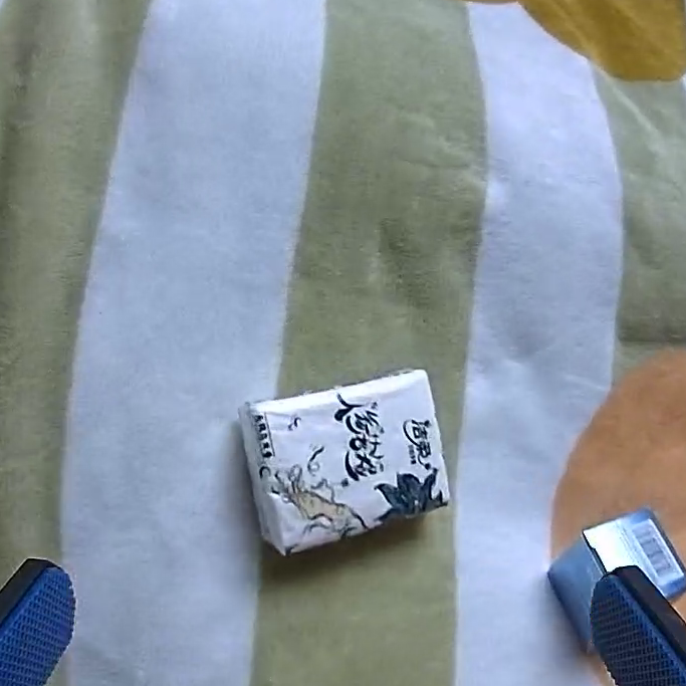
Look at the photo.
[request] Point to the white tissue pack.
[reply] x=344, y=458
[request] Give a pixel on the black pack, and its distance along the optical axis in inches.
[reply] can't see any black pack
